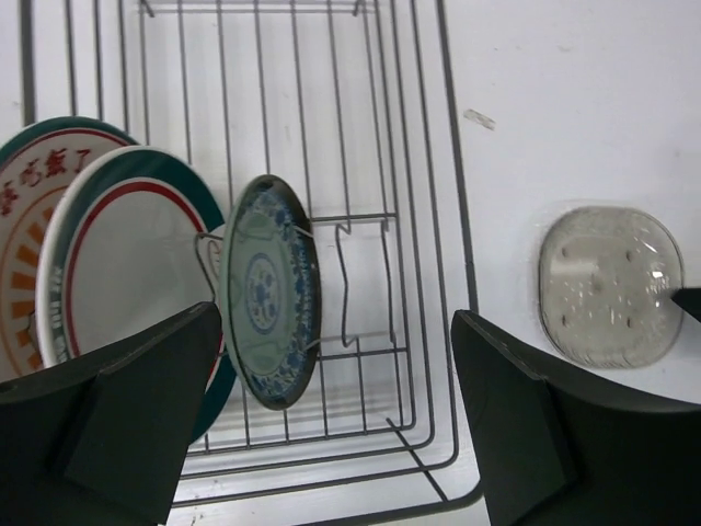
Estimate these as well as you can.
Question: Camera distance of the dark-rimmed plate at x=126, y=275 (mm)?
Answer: The camera is 236 mm from the dark-rimmed plate at x=126, y=275.

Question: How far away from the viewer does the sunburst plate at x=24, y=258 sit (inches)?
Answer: 7.6 in or so.

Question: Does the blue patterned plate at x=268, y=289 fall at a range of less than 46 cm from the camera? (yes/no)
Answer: yes

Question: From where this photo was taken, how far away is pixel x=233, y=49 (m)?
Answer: Roughly 0.368 m from the viewpoint.

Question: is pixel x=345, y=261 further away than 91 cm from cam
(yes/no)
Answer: no

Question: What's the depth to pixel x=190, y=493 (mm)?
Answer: Maybe 336 mm.

